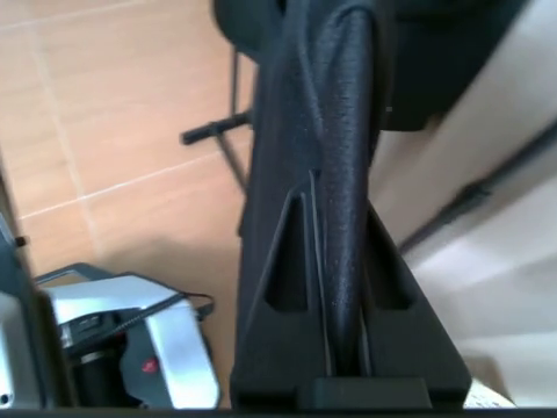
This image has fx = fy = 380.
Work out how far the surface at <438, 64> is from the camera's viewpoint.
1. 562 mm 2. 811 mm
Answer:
1.
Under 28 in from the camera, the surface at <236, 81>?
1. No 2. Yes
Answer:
1.
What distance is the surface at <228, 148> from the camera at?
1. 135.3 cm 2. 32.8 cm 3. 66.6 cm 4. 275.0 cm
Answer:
1.
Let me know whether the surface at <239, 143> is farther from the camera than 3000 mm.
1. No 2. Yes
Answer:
1.
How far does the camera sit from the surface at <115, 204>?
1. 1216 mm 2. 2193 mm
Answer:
1.
